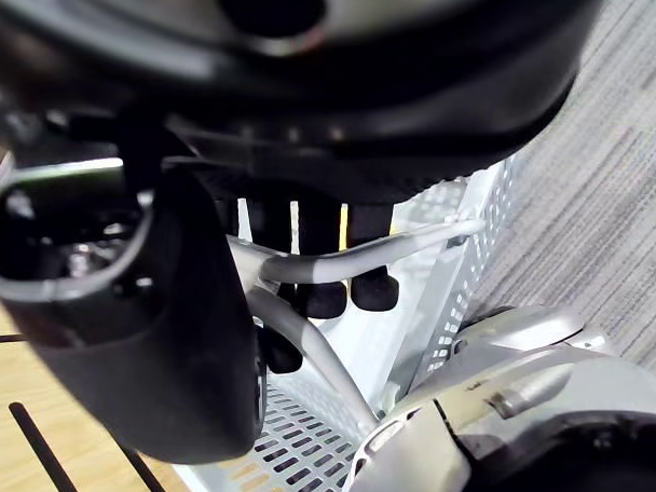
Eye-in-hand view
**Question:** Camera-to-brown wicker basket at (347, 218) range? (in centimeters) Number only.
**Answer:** can't see any brown wicker basket

